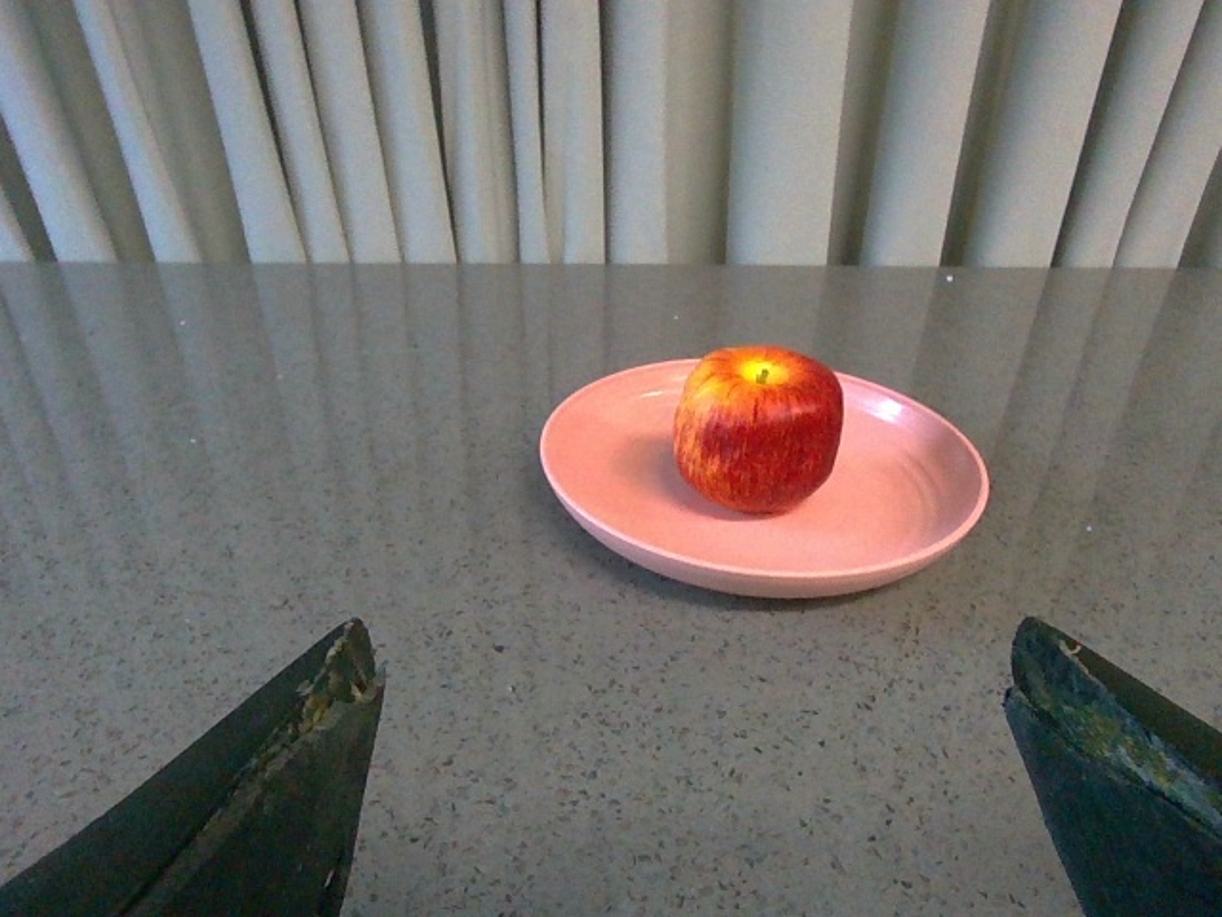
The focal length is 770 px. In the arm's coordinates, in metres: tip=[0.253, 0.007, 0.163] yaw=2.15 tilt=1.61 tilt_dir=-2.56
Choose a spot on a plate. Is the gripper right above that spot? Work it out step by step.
Plate: at (900, 518)
Going straight down, the gripper lands: below the image
Offset right in the image ≈ 0.118 m
Offset up in the image ≈ 0.201 m
Image right, in the arm's axes = (cos(yaw), sin(yaw)) = (cos(2.15), sin(2.15)) = (-0.547, 0.837)
Image up, in the arm's axes = (-sin(yaw), cos(yaw)) = (-0.837, -0.547)
Move = offset right × image right + offset up × image up = 0.118 × (-0.547, 0.837) + 0.201 × (-0.837, -0.547) = (-0.233, -0.011) m
Target = tip + move = (0.253, 0.007) + (-0.233, -0.011) = (0.020, -0.004) m
Distance to move = √((-0.233)² + (-0.011)²) = 0.233 m
Lined up (within 0.02 m)? 0.233 ≥ 0.02, so no
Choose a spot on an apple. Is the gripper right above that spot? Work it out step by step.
Apple: at (757, 428)
Going straight down, the gripper lands: below the image
Offset right in the image ≈ 0.049 m
Offset up in the image ≈ 0.188 m
Image right, in the arm's axes = (cos(yaw), sin(yaw)) = (cos(2.15), sin(2.15)) = (-0.547, 0.837)
Image up, in the arm's axes = (-sin(yaw), cos(yaw)) = (-0.837, -0.547)
Move = offset right × image right + offset up × image up = 0.049 × (-0.547, 0.837) + 0.188 × (-0.837, -0.547) = (-0.184, -0.062) m
Target = tip + move = (0.253, 0.007) + (-0.184, -0.062) = (0.069, -0.055) m
Distance to move = √((-0.184)² + (-0.062)²) = 0.194 m
Lined up (within 0.02 m)? 0.194 ≥ 0.02, so no
